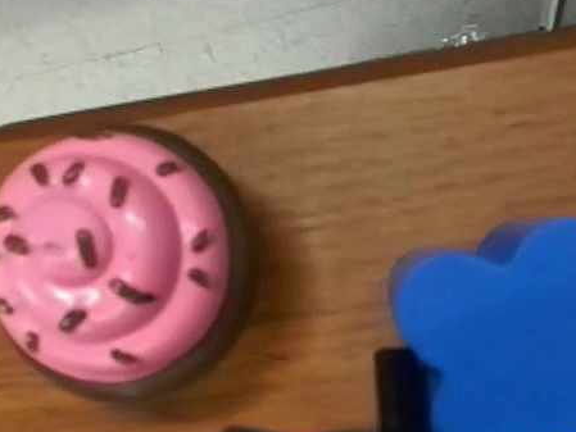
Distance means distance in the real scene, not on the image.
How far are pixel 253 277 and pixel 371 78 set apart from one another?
0.050 m

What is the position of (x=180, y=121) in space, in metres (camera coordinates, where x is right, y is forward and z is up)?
(-0.023, 0.212, 0.020)

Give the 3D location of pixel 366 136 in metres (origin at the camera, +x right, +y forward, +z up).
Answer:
(0.017, 0.202, 0.017)

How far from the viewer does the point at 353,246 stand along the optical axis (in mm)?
199

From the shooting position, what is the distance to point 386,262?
197 millimetres

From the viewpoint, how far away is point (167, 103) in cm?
21.7

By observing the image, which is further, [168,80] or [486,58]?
[168,80]

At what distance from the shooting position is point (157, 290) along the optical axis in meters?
0.166

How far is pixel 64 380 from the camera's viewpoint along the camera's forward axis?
0.182 metres

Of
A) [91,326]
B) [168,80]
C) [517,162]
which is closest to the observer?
[91,326]

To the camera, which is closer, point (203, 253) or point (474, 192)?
point (203, 253)

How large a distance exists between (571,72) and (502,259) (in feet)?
0.180

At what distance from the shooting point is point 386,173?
0.200 metres

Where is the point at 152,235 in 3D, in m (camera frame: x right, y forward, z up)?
(-0.023, 0.167, -0.004)

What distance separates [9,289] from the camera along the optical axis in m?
0.171

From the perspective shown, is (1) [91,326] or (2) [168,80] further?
(2) [168,80]

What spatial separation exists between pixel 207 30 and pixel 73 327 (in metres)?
0.880

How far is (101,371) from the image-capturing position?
0.577 ft

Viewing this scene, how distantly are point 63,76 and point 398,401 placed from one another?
96.2 centimetres

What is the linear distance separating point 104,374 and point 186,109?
65mm

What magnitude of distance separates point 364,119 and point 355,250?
0.028m

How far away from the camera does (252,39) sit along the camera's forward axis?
1.007m

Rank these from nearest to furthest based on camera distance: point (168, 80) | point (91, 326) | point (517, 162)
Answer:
point (91, 326) → point (517, 162) → point (168, 80)
